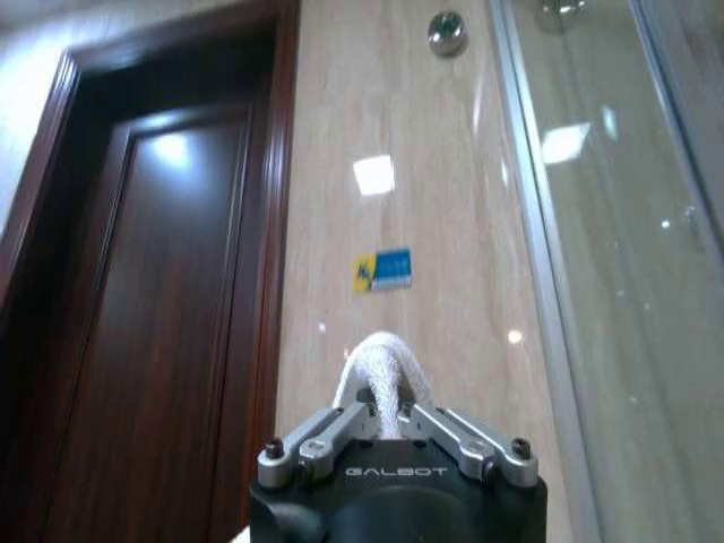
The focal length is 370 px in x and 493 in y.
The camera sees the towel at column 382, row 373 at a depth of 19.8 cm.
The Euclidean distance from the towel at column 382, row 373 to the spot at pixel column 125, row 341 measures 100.8 cm.
The camera is separated from the spot at pixel column 556, row 412 by 60.1 cm.
